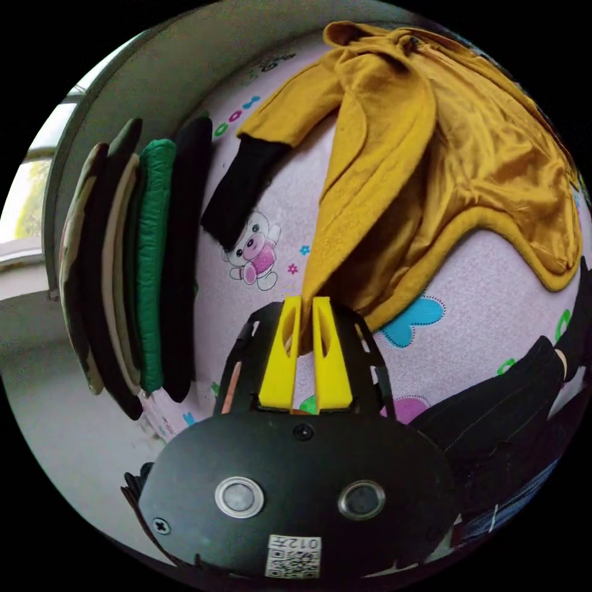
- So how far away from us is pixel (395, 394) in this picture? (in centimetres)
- 21.7 centimetres
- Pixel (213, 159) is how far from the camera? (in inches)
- 11.6 inches
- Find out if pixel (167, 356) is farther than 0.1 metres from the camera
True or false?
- true
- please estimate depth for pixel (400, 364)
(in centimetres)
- 21.1 centimetres
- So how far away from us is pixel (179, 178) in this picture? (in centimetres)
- 25.3 centimetres
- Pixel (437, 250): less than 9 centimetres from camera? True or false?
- false
